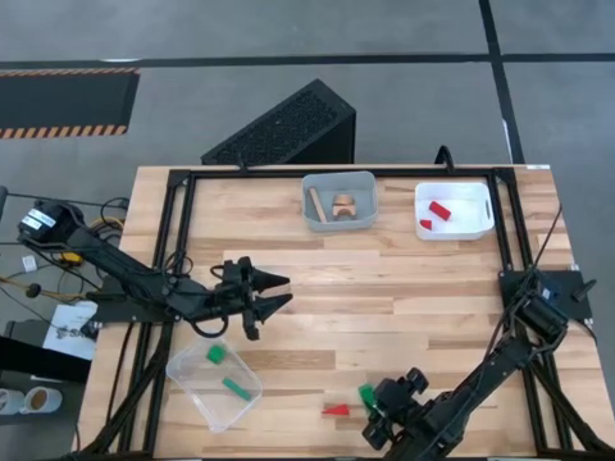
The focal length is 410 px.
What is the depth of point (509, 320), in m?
0.672
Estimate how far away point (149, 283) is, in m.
0.773
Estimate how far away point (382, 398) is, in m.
0.804
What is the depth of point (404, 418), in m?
0.795
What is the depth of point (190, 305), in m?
0.706
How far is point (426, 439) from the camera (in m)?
0.725
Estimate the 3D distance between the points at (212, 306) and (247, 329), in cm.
9.6
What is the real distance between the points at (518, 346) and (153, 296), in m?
0.650
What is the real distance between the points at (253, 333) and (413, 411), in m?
0.347
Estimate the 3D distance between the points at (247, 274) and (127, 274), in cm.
22.7
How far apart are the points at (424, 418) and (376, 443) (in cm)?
17.1
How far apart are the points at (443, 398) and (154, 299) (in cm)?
55.9
